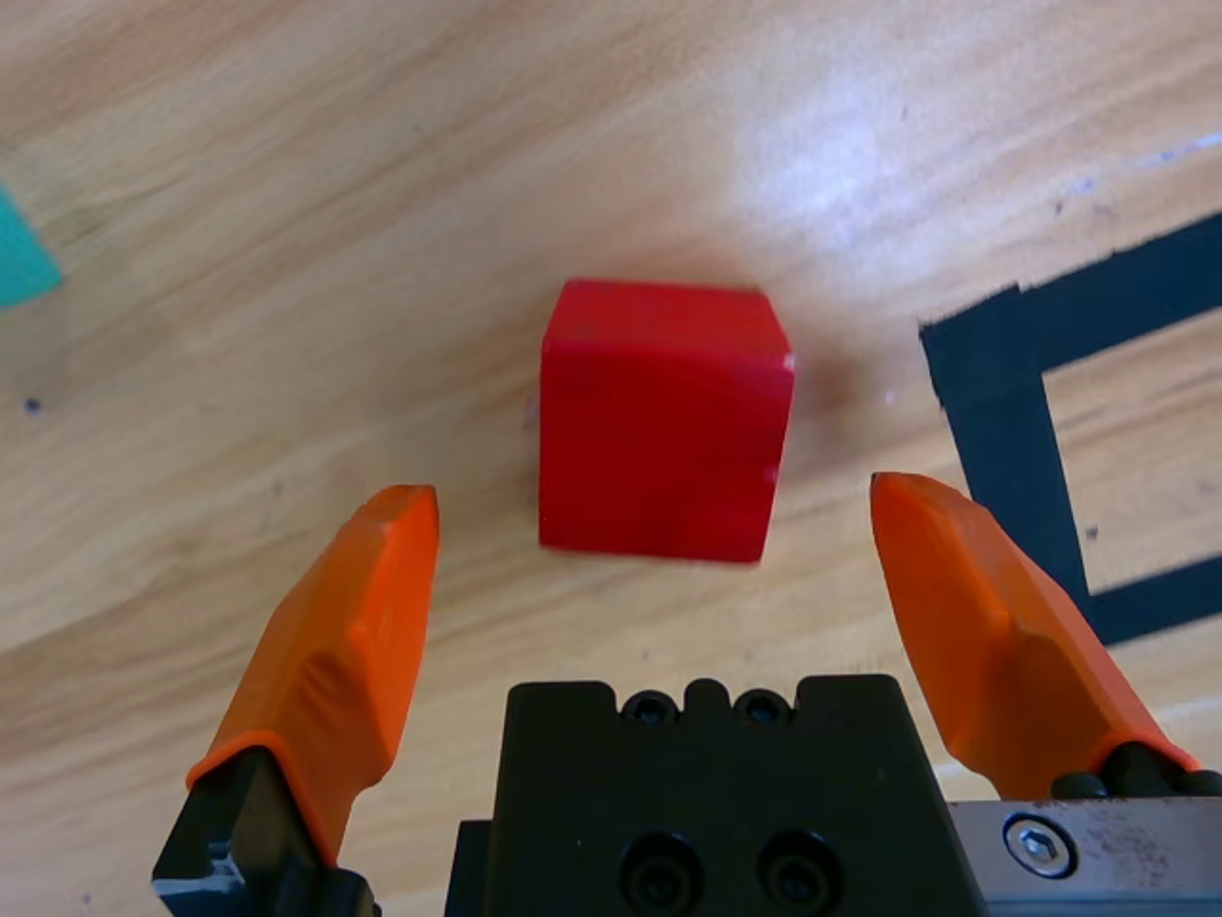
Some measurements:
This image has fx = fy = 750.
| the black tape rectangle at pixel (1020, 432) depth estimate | 16.2 cm. |
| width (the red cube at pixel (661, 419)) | 4.0 cm. |
